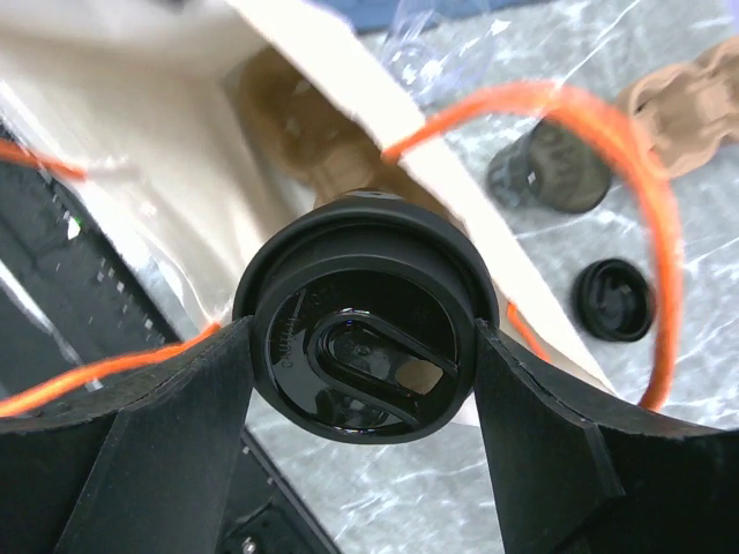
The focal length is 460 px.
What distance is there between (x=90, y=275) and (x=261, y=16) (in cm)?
31.7

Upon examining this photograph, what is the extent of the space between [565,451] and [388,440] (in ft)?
0.286

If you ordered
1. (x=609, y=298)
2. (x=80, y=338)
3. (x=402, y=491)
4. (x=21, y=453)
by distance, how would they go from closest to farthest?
(x=21, y=453) < (x=80, y=338) < (x=402, y=491) < (x=609, y=298)

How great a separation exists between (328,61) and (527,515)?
0.471ft

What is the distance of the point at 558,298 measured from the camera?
49.2 centimetres

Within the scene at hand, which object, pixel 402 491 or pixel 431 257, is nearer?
pixel 431 257

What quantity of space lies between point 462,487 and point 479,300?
1.301 ft

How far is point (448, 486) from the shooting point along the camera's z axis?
469 mm

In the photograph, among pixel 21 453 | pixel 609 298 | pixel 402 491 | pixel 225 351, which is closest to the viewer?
pixel 21 453

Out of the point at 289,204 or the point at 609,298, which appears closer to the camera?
the point at 289,204

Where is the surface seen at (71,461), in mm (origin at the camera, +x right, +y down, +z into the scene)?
(-41, 25, 60)

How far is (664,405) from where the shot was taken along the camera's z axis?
1.769 ft

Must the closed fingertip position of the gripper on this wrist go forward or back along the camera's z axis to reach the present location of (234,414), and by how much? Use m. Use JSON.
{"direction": "back", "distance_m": 0.023}

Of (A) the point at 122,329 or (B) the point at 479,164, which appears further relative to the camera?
(B) the point at 479,164

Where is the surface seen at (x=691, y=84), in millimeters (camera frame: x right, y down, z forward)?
(315, -192, 452)

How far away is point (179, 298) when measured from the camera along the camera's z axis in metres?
0.392

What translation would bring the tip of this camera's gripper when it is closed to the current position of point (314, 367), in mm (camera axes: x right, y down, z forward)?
(-14, 10, -10)

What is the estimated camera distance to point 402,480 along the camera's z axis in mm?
455

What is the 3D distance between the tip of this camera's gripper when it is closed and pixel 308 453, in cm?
32.3

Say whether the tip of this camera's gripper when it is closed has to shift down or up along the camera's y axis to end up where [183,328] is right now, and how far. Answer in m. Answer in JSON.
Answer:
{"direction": "down", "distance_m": 0.028}

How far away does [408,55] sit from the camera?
432 mm

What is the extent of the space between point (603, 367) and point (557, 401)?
49.4cm

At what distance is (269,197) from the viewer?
0.406 m

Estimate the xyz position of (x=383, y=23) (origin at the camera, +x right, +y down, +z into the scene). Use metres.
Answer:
(0.005, -0.236, 0.424)

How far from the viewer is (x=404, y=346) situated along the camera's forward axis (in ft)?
0.457

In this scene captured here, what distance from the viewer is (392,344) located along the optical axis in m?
0.140

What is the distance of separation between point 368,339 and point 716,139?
1.631ft
